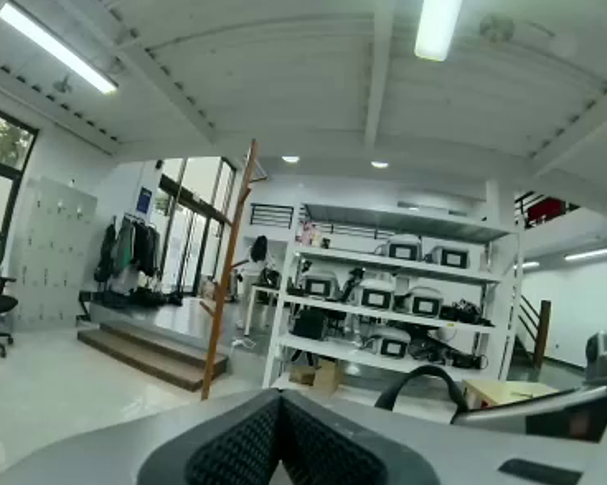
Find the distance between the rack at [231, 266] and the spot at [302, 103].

Straight-line distance, the rack at [231, 266] to the spot at [302, 103]: 6.8 ft.

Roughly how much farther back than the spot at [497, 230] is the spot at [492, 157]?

Along the optical axis, the spot at [492, 157] is offset behind the spot at [497, 230] by 1.8 ft.

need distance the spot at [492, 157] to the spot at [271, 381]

The vector from the spot at [492, 157] to the spot at [271, 381] has a length of 11.0 ft.

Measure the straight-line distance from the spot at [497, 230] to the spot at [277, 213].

The spot at [277, 213] lies at a distance from the spot at [497, 230] of about 23.2 ft.

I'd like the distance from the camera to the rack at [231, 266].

Relative to the camera, the rack at [231, 266] sits at a depth of 3.2 ft.

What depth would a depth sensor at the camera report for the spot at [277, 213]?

The distance between the lens and the spot at [277, 213] is 27.7 ft.

